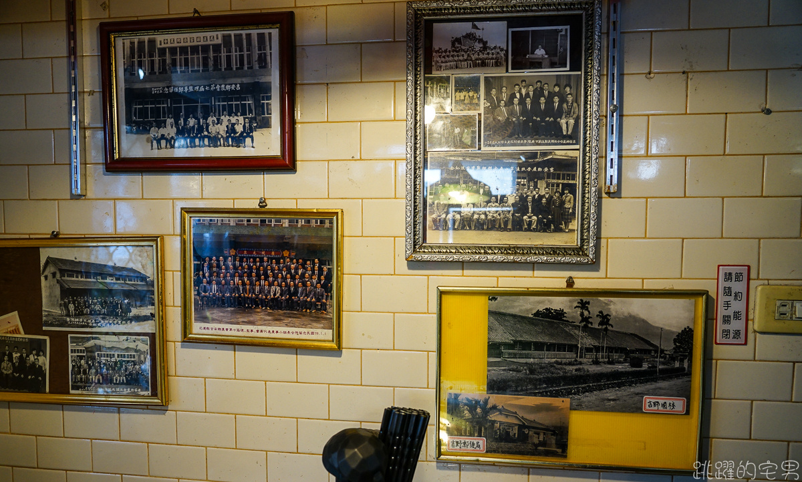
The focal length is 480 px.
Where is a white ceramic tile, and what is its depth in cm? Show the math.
Location: (686, 135)
Edge pixels: (649, 136), (728, 138)
Size in the image = sqrt((728 - 649)^2 + (138 - 136)^2) = 79 px
Physical size ≈ 12.0 cm
Distance = focal length * physical size / size in the image = 480 * 12.0 / 79 = 72.9 cm
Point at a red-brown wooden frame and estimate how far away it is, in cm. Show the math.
Location: (207, 160)
Edge pixels: (103, 104), (293, 87)
Size in the image = sqrt((293 - 103)^2 + (104 - 87)^2) = 191 px
Physical size ≈ 31.0 cm
Distance = focal length * physical size / size in the image = 480 * 31.0 / 191 = 77.9 cm
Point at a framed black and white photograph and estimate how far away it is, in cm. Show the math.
Location: (200, 92)
Edge pixels: (103, 99), (293, 87)
Size in the image = sqrt((293 - 103)^2 + (99 - 87)^2) = 190 px
Physical size ≈ 31.0 cm
Distance = focal length * physical size / size in the image = 480 * 31.0 / 190 = 78.3 cm
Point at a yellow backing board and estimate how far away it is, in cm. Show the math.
Location: (584, 426)
Edge pixels: (440, 337), (697, 441)
Size in the image = sqrt((697 - 440)^2 + (441 - 337)^2) = 277 px
Physical size ≈ 43.7 cm
Distance = focal length * physical size / size in the image = 480 * 43.7 / 277 = 75.7 cm
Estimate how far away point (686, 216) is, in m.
0.73
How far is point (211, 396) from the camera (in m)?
0.82
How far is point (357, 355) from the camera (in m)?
0.79
